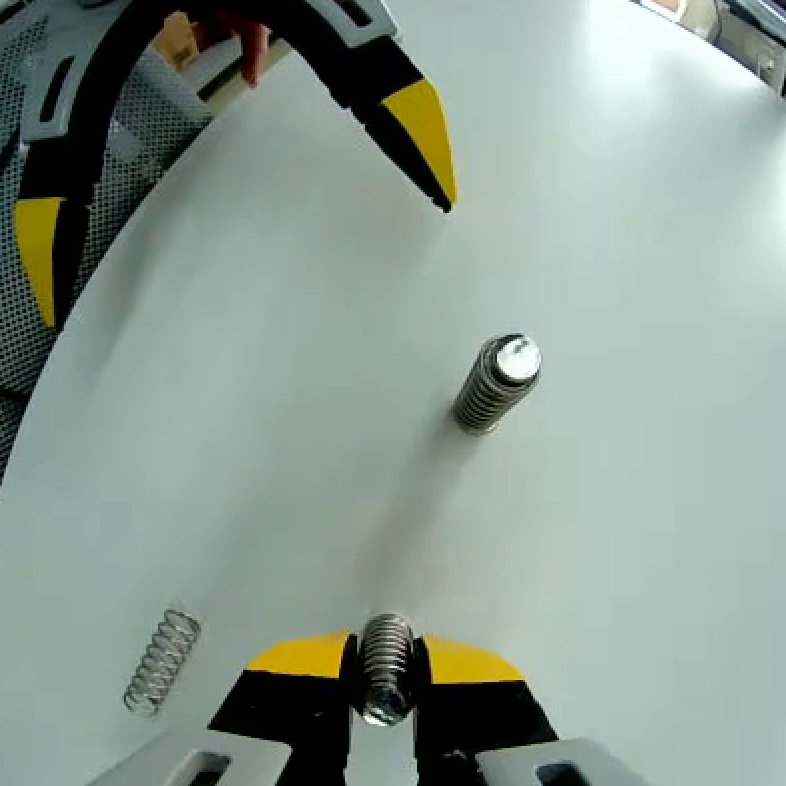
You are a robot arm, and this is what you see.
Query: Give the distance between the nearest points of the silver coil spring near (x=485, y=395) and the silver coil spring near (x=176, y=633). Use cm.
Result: 12.4 cm.
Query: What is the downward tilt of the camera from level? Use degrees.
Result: 75 degrees.
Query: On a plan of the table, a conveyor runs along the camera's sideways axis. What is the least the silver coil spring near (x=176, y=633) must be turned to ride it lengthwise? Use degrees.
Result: 58 degrees.
